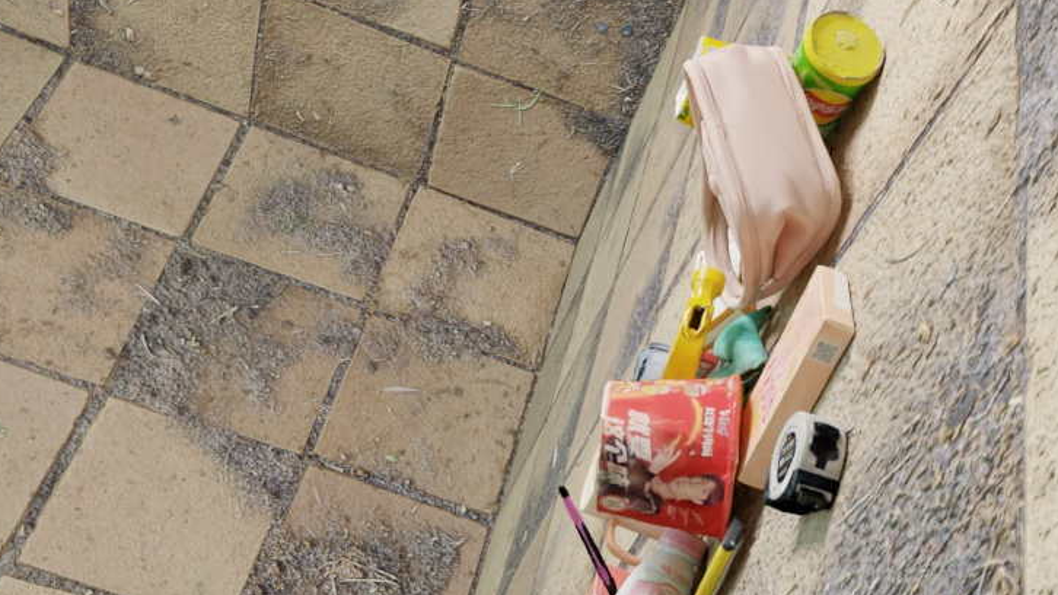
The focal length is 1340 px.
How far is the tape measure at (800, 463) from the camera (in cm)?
89.1
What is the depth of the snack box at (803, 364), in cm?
101.4
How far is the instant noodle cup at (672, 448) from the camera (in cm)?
107.7
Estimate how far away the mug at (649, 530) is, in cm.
119.4
